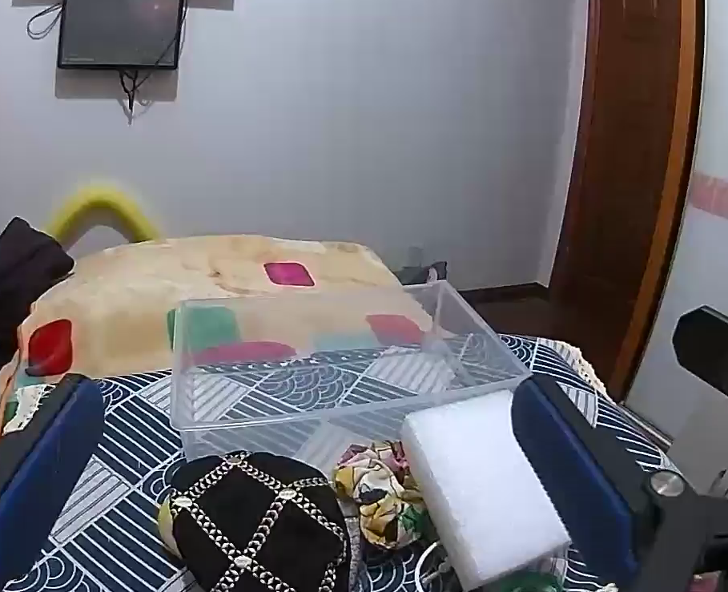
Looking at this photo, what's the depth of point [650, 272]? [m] 1.305m
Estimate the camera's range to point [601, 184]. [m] 2.103m
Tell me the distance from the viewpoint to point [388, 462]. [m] 0.316m
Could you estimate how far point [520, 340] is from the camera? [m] 0.529m
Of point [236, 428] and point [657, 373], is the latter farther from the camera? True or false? true
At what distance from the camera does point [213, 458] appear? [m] 0.285m
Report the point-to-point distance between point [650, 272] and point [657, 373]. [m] 0.314m
